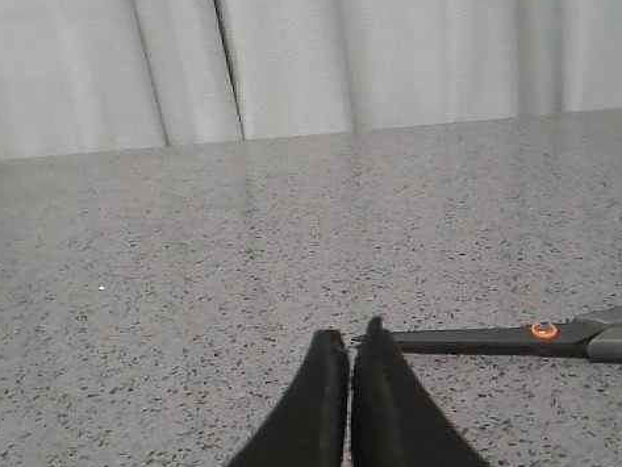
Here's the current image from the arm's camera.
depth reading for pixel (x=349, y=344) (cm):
10.6
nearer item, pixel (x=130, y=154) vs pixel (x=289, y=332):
pixel (x=289, y=332)
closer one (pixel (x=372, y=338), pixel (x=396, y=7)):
pixel (x=372, y=338)
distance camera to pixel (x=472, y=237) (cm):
37.6
